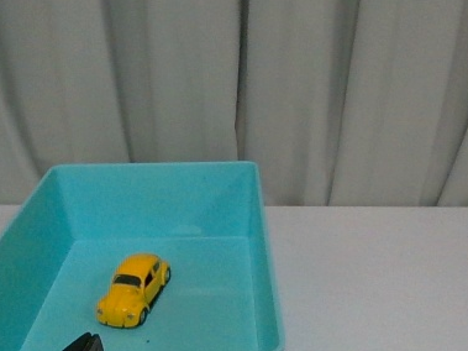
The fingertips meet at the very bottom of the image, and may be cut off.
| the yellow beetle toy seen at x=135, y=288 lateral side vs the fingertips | Left |
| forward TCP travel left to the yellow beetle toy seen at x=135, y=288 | 0.29 m |
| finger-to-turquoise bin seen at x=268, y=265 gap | 0.28 m |
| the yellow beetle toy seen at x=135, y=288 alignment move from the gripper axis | Left: 0.11 m / down: 0.20 m |
